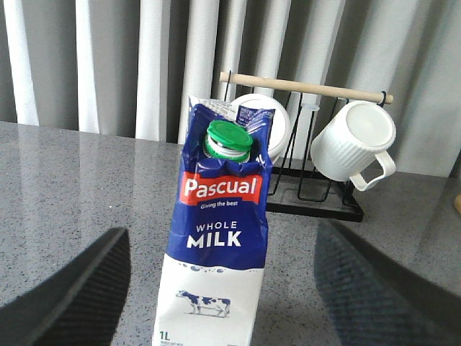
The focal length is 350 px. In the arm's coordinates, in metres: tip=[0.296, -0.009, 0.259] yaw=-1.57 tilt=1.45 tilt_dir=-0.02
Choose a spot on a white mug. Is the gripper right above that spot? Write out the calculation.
White mug: at (356, 138)
Where the gripper would land: below the image
Offset right in the image ~ 0.172 m
Offset up in the image ~ 0.310 m
Image right, in the arm's axes = (cos(yaw), sin(yaw)) = (cos(-1.57), sin(-1.57)) = (0.001, -1.000)
Image up, in the arm's axes = (-sin(yaw), cos(yaw)) = (1.000, 0.001)
Move = offset right * image right + offset up * image up = 0.172 * (0.001, -1.000) + 0.310 * (1.000, 0.001) = (0.310, -0.172) m
Goal = tip + move = (0.296, -0.009) + (0.310, -0.172) = (0.606, -0.181) m
Length of the move = sqrt(0.310**2 + (-0.172)**2) = 0.355 m
Lined up (within 0.02 m)? 0.355 >= 0.02, so no
